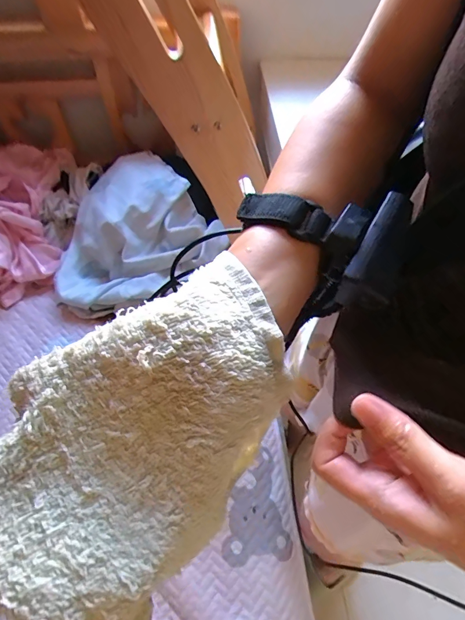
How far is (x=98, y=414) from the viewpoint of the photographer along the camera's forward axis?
192mm

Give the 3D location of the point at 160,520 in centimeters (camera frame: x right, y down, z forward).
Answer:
(-3.5, 10.3, 18.5)

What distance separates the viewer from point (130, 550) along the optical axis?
0.179 m

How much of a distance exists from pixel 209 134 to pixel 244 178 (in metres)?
0.101

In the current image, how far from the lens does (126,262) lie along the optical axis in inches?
35.93

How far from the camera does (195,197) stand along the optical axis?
3.083 feet

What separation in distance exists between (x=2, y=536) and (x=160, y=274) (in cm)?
77.3

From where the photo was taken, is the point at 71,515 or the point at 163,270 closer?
the point at 71,515

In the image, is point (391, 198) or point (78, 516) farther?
point (391, 198)

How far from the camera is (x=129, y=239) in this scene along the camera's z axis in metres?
0.895

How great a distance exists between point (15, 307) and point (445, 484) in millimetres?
991

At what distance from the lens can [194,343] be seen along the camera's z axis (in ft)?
0.625

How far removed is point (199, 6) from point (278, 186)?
0.648 m

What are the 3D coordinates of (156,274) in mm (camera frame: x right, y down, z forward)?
(-184, -86, 912)

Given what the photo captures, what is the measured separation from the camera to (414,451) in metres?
0.180

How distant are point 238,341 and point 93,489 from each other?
0.334ft

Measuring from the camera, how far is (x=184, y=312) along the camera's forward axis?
19.5 cm

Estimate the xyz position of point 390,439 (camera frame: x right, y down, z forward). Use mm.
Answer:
(79, 65, 189)

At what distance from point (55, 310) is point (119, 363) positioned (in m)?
0.835

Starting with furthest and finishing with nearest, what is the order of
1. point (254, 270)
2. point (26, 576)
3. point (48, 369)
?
point (254, 270) → point (48, 369) → point (26, 576)

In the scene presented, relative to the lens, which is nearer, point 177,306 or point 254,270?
point 177,306

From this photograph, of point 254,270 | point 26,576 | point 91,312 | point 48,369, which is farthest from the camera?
point 91,312

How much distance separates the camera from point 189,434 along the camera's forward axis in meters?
0.189
